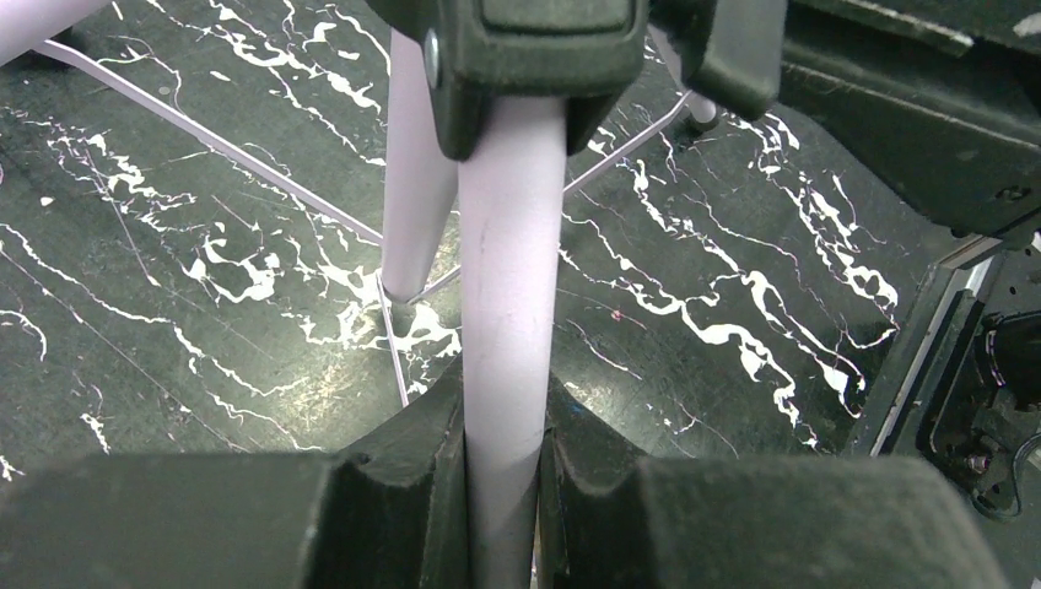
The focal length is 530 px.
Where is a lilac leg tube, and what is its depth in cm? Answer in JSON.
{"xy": [511, 177], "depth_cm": 5.9}
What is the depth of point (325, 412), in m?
0.254
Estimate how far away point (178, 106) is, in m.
0.272
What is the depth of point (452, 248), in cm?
29.0
